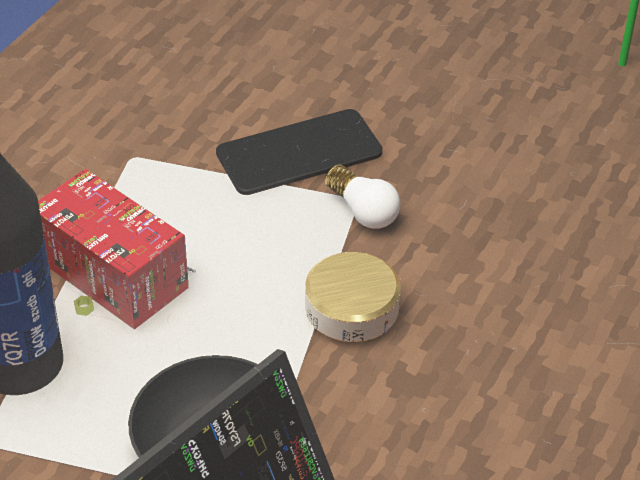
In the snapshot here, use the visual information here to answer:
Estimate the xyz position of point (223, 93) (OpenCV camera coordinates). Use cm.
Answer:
(-10.1, -15.3, 158.1)

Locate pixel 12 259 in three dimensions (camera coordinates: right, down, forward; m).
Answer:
(-0.240, 0.015, 1.182)

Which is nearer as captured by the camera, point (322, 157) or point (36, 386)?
point (36, 386)

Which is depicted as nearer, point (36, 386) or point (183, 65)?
point (36, 386)

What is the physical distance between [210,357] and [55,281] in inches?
7.63

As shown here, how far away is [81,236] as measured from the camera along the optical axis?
1.33 meters

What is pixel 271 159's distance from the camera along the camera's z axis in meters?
1.50

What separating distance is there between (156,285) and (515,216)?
35.9cm

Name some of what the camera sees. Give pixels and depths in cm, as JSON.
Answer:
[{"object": "bulb", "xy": [365, 197], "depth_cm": 141.1}, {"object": "can", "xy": [352, 296], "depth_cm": 133.2}]

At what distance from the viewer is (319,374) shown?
131.6 cm

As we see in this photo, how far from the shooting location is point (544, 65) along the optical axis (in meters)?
1.62

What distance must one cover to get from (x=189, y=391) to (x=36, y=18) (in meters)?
1.62

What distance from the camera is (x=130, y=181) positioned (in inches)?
58.37

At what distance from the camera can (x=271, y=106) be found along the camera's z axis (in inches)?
61.73

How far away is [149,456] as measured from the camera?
3.288 ft

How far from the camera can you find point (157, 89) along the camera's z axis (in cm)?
158.5

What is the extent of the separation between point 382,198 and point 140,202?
238 mm

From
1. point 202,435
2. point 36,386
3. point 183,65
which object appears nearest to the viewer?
point 202,435
